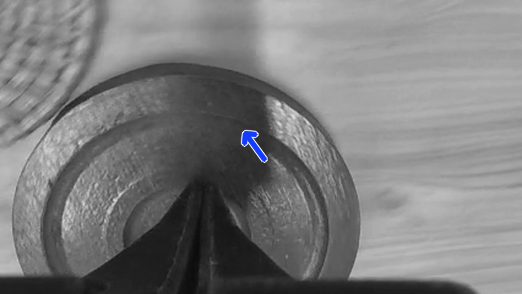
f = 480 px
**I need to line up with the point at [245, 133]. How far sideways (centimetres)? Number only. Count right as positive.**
+1.3

